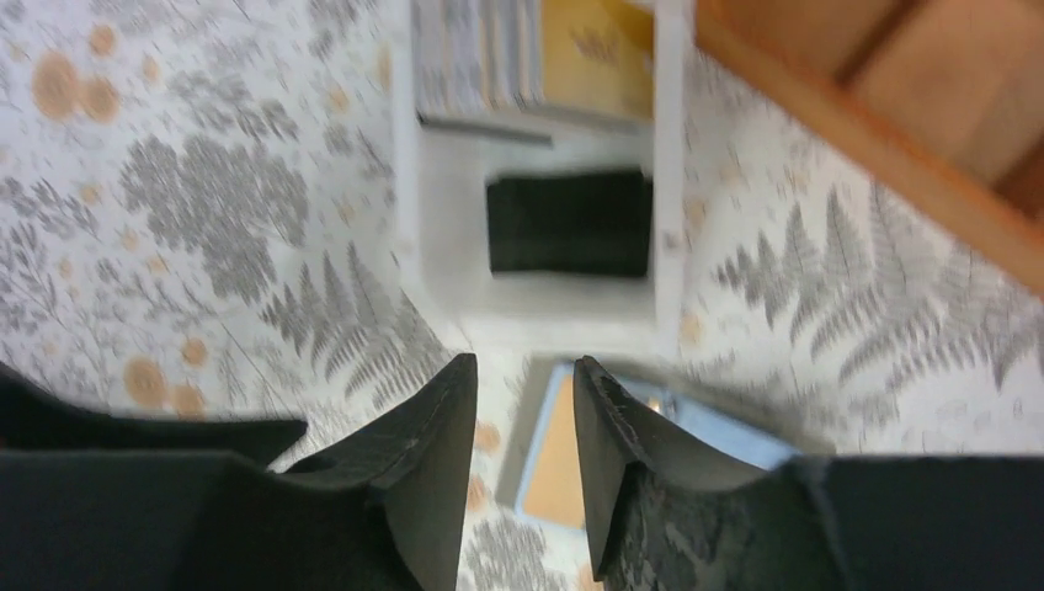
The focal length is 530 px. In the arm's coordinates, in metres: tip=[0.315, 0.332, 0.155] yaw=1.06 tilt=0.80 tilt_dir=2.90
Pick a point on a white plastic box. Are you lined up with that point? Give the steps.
White plastic box: pixel (542, 313)
Going straight down, the gripper lands at: (586, 317)
Gap right in the image ≈ -0.022 m
Gap up in the image ≈ 0.000 m
Image right, in the arm's axes = (cos(yaw), sin(yaw)) = (cos(1.06), sin(1.06)) = (0.489, 0.872)
Image up, in the arm's axes = (-sin(yaw), cos(yaw)) = (-0.872, 0.489)
Move = gap right × image right + gap up × image up = -0.022 × (0.489, 0.872) + 0.000 × (-0.872, 0.489) = (-0.011, -0.019) m
New position = tip + move = (0.315, 0.332) + (-0.011, -0.019) = (0.304, 0.313) m
Distance to move = √((-0.011)² + (-0.019)²) = 0.022 m
Lined up (within 0.02 m)? 0.022 ≥ 0.02, so no
